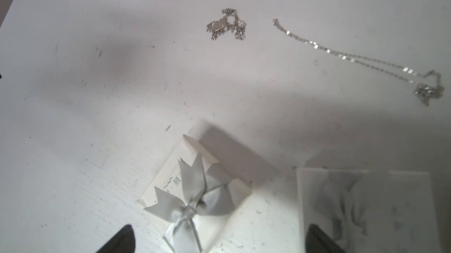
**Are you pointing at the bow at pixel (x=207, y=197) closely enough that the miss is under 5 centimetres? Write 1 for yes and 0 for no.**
1

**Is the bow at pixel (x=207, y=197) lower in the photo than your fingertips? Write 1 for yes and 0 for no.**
0.

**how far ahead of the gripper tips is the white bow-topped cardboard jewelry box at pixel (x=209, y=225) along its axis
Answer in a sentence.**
Measured along the approach axis, the fingertips are short of the white bow-topped cardboard jewelry box at pixel (x=209, y=225) by 3.8 centimetres.

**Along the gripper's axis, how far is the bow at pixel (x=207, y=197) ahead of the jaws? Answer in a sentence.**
Projected onto the approach axis, the distance from the fingertips to the bow at pixel (x=207, y=197) comes to 4.8 centimetres.

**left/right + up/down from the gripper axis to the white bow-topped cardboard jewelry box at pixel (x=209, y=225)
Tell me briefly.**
Go 0.9 centimetres left and 4.3 centimetres down.

